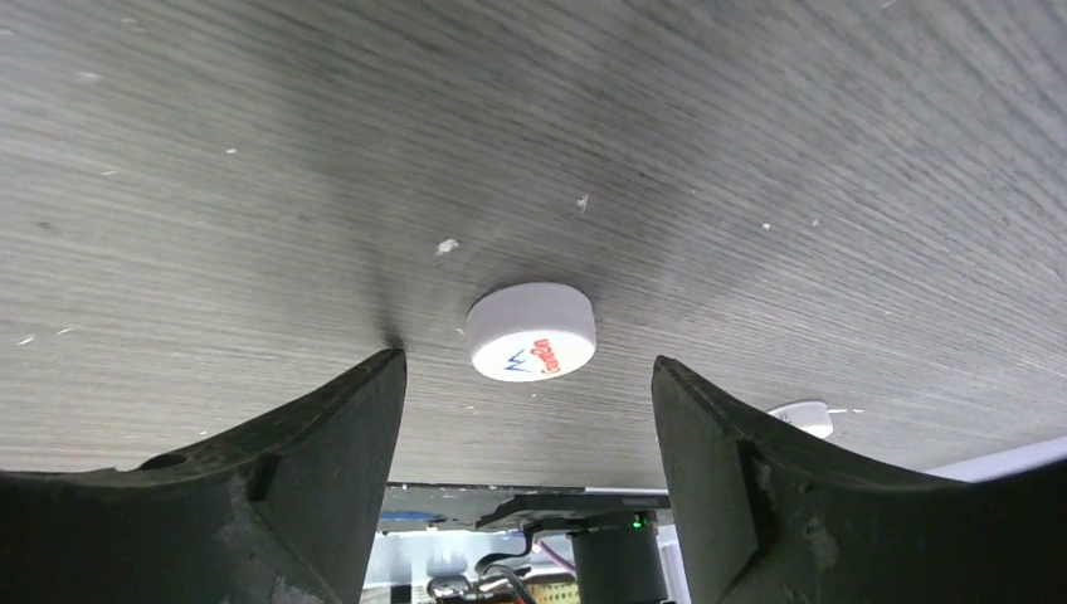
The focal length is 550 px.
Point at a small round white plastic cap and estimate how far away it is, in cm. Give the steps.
Pixel: (531, 330)
Opposite edges: (467, 341), (594, 323)
Size in pixels = √((594 − 467)² + (341 − 323)²) = 128 px
Real size ≈ 3.1 cm
Depth = focal length × real size ÷ size in pixels = 550 × 3.1 ÷ 128 = 13.3 cm
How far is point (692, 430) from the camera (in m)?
0.110
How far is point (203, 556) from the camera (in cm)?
6.2
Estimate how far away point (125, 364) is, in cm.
13.9
